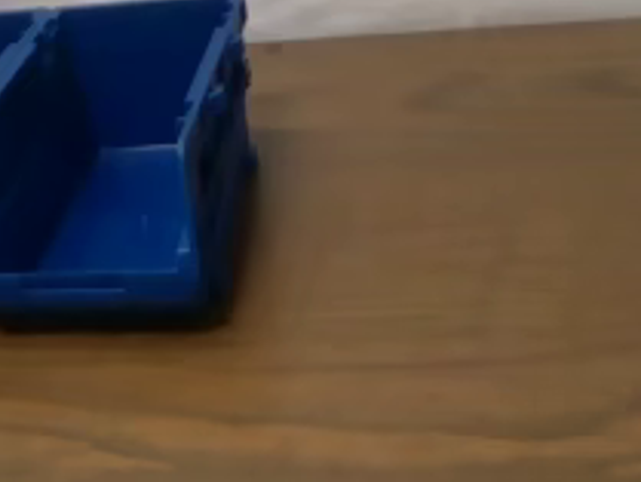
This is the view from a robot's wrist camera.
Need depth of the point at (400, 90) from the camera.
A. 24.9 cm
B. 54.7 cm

B

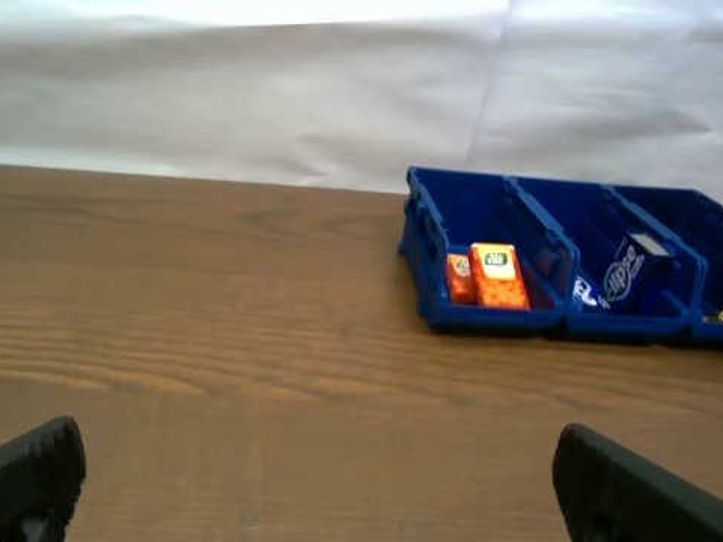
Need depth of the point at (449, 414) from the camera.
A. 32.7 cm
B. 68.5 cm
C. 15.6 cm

A

